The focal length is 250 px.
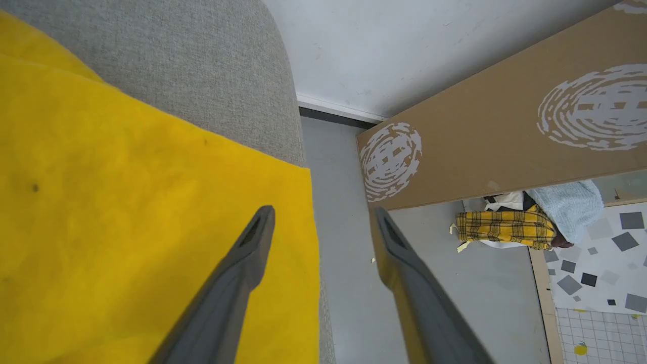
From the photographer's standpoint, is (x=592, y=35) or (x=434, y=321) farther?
(x=592, y=35)

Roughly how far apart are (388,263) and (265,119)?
152 mm

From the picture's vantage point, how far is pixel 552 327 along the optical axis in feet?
3.503

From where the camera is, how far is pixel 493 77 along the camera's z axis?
480mm

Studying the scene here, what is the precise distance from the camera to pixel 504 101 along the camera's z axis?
464 millimetres

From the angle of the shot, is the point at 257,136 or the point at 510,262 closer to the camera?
the point at 257,136

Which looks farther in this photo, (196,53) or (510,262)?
(510,262)

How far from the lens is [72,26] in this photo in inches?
5.03

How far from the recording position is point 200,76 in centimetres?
16.9

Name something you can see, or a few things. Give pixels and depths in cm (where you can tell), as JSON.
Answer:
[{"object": "garment", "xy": [126, 213]}, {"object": "pale blue towel", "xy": [571, 204], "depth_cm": 69.7}, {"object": "yellow plaid cloth", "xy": [506, 230], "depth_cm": 78.2}]

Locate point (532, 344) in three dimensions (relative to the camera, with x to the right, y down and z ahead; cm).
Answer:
(88.6, 69.6, 100.1)

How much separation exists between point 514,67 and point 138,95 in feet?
1.914

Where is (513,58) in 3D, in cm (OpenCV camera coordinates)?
(35.9, -22.8, 45.4)

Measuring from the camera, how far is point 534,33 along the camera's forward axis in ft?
1.534

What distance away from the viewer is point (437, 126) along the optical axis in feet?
1.859

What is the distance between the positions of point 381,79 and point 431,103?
0.132 metres

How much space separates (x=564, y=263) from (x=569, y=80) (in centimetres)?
106.5

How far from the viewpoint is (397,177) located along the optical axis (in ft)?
2.129
